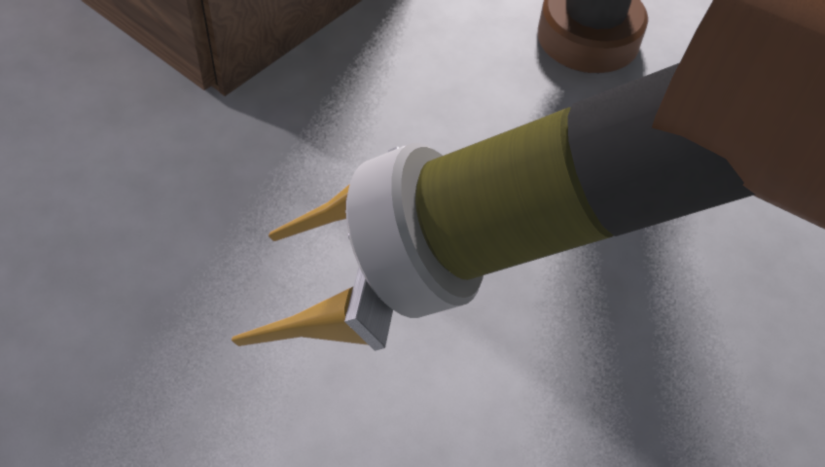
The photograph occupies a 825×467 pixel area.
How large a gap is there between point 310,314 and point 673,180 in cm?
14.9

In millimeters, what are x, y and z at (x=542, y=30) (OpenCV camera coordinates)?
(108, -169, 741)

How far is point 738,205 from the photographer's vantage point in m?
0.663

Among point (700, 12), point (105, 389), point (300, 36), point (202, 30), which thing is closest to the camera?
point (105, 389)

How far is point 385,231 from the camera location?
33.2 centimetres

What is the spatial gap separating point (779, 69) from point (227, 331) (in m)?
0.408

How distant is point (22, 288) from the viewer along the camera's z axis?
0.592m

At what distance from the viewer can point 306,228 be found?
16.47 inches

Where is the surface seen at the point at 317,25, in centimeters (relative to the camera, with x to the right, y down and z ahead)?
(-8.0, -17.4, 74.7)

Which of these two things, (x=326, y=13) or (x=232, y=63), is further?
(x=326, y=13)

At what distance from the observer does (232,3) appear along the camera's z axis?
64.7 centimetres

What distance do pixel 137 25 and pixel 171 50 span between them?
41 millimetres

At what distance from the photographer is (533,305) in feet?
1.981

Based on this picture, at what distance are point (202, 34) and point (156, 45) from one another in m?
0.066

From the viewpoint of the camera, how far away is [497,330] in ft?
1.939

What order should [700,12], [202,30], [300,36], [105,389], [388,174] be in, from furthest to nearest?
1. [700,12]
2. [300,36]
3. [202,30]
4. [105,389]
5. [388,174]

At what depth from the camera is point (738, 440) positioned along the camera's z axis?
21.79 inches

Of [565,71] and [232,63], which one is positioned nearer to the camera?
[232,63]

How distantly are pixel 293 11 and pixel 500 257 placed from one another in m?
0.440

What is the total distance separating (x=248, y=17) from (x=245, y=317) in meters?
0.234

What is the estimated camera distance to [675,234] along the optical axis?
2.115 feet

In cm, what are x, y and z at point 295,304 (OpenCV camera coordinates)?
(-7.8, 4.7, 59.5)

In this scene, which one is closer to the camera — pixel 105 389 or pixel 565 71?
pixel 105 389
